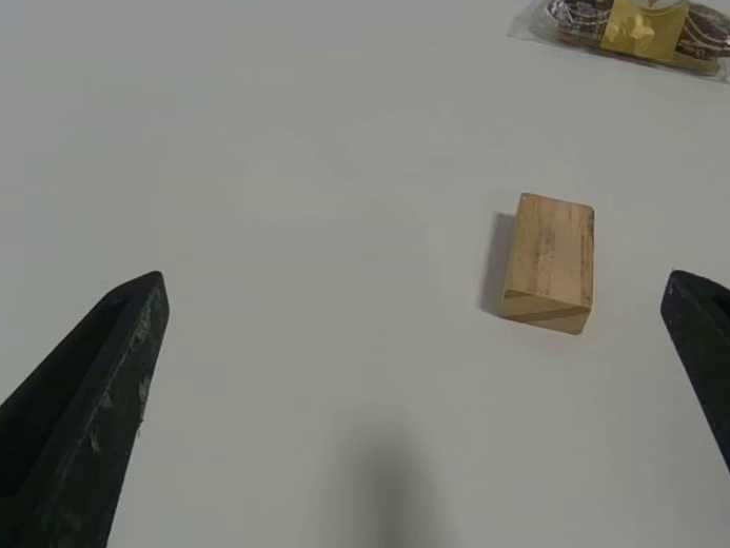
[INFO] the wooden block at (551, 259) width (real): 3.5cm.
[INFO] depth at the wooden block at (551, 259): 29.0cm.
